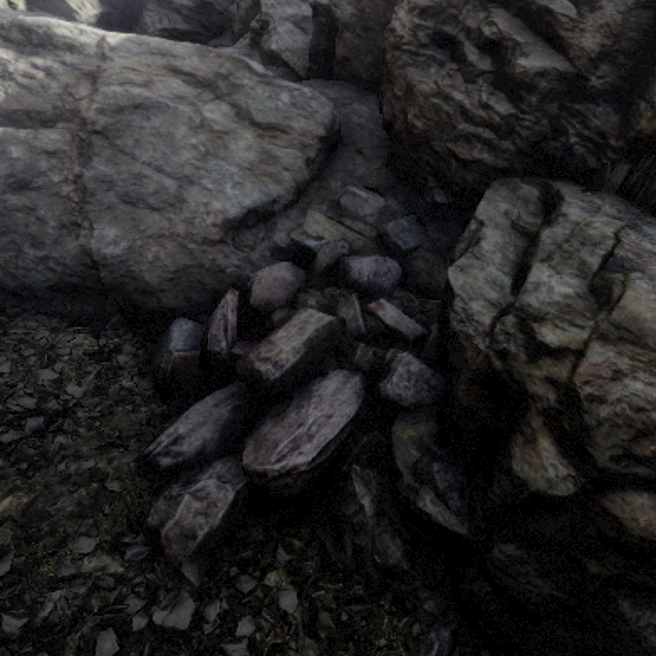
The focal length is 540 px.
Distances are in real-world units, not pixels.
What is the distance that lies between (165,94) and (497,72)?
4.20 metres

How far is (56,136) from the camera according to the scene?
264 inches

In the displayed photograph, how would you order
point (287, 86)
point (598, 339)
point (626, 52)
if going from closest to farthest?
point (598, 339)
point (626, 52)
point (287, 86)

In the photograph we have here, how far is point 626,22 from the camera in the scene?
4.95m

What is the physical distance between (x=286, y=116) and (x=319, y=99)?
614mm

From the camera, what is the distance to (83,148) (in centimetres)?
681

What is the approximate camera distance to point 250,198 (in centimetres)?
703

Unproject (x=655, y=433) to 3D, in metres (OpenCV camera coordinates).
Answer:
(2.19, 0.70, 3.39)

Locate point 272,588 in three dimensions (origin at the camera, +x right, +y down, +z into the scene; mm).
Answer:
(-397, 2019, 4455)

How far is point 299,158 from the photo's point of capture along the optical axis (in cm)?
740

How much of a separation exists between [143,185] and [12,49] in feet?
8.03

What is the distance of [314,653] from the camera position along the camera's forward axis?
13.5 ft

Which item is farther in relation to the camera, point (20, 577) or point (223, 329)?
point (223, 329)

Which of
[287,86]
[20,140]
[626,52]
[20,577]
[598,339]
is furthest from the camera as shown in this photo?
[287,86]

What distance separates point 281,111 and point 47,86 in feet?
9.31

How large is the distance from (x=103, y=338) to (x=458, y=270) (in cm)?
415

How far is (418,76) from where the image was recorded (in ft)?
21.1

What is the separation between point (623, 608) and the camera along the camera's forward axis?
366cm

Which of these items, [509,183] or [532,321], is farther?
[509,183]

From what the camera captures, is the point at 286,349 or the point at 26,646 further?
the point at 286,349

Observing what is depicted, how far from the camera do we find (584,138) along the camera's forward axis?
5.42 meters

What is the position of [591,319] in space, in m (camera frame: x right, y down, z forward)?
(1.99, -0.07, 3.82)

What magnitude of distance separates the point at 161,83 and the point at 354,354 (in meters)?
4.52
